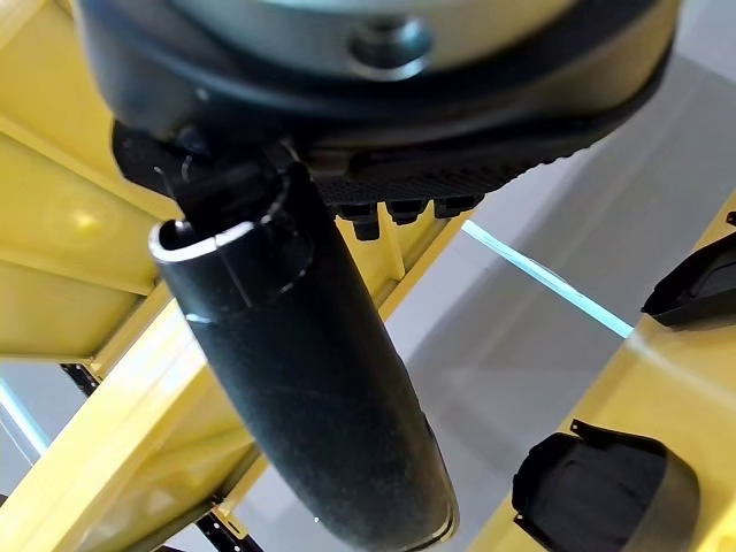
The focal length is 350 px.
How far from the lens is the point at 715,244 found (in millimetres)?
433

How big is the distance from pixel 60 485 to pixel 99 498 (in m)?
0.03

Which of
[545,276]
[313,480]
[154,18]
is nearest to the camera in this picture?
[154,18]

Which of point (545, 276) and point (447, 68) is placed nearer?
point (447, 68)

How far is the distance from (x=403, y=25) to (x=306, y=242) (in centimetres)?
3.1

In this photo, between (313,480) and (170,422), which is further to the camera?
(170,422)

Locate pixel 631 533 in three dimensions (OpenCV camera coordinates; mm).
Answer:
(214, 198, 272)

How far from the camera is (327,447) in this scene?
6.3 centimetres

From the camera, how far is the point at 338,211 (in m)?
0.10

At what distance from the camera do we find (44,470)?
0.23 meters

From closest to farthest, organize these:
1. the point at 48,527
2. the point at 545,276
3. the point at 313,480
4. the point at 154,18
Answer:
the point at 154,18, the point at 313,480, the point at 48,527, the point at 545,276

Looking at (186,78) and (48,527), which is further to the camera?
(48,527)

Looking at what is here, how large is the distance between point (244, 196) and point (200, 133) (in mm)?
11

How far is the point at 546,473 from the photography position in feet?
1.39

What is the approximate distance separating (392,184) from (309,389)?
40 mm

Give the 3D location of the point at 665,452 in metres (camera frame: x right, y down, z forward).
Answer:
(0.240, 0.133, 0.273)

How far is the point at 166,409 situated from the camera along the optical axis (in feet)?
0.74

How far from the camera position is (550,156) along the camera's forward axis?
0.199 feet

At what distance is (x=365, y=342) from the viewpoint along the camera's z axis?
0.202 ft

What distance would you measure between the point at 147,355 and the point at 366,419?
229 mm

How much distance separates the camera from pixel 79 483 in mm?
228

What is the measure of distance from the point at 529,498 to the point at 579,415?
0.16 m

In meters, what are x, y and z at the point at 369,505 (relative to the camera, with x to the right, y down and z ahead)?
(0.001, 0.045, 0.071)
